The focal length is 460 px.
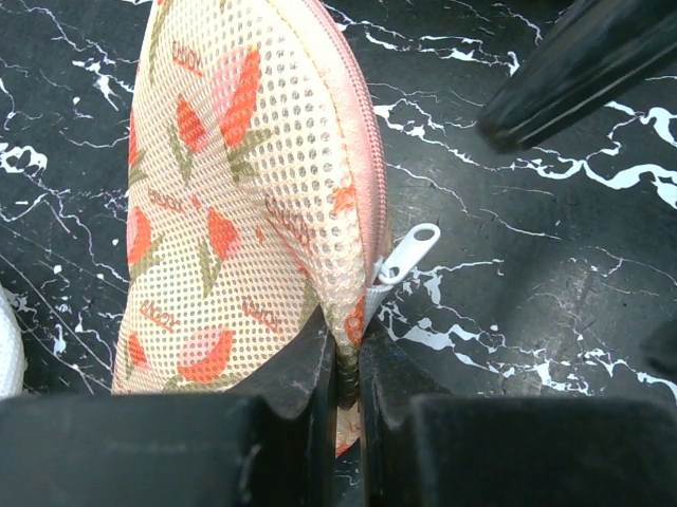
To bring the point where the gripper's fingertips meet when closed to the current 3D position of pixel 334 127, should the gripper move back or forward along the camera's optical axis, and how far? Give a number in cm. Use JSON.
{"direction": "back", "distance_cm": 5.1}

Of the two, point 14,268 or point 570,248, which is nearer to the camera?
point 570,248

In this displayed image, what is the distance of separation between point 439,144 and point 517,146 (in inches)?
9.86

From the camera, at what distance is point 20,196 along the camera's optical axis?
0.359m

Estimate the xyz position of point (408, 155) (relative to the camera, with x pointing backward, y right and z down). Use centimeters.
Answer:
(-31.4, 4.9, -6.7)

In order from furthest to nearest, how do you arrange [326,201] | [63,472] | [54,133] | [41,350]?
[54,133]
[41,350]
[326,201]
[63,472]

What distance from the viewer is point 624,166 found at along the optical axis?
0.944 ft

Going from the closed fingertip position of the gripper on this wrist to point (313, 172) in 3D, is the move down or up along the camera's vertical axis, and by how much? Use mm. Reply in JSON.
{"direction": "up", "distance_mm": 38}

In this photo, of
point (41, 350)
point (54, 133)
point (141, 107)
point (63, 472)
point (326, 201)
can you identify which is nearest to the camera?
point (63, 472)

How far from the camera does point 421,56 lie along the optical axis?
0.326 m

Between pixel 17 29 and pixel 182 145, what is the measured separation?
13.98 inches

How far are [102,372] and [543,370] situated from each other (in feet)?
0.961

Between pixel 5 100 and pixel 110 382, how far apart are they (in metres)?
0.250

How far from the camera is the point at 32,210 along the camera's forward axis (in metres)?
0.355

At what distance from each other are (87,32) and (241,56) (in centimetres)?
35.0

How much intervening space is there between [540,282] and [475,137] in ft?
0.347

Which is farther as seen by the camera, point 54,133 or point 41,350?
point 54,133

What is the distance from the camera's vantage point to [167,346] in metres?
0.194

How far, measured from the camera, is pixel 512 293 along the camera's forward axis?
28.5cm

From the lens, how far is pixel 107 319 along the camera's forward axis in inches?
12.88

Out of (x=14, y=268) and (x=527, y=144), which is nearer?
(x=527, y=144)

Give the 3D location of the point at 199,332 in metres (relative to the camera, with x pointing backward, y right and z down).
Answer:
(-0.182, -0.055, 0.031)

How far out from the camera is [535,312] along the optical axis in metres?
0.280

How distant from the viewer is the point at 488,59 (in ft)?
1.041

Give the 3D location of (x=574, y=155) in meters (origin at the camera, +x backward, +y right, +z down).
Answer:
(-0.294, 0.156, -0.064)

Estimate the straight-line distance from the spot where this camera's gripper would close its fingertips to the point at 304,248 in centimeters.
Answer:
4.8

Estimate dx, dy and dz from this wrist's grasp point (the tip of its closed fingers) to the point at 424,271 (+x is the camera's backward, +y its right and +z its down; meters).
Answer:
(-0.147, 0.053, -0.008)
